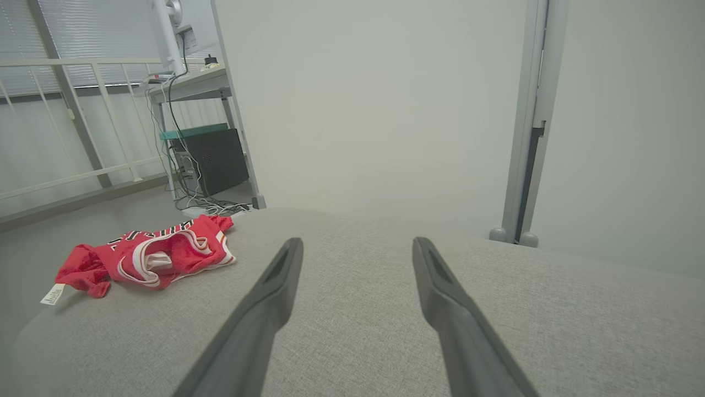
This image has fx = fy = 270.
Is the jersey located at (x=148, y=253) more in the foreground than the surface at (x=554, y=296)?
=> No.
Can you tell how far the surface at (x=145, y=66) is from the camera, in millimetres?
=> Approximately 2516 mm.
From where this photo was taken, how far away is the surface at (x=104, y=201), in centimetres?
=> Approximately 245.0 cm.
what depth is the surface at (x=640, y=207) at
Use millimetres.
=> Approximately 532 mm.
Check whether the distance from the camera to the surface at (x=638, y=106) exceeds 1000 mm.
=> No.
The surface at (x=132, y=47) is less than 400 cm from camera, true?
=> Yes.
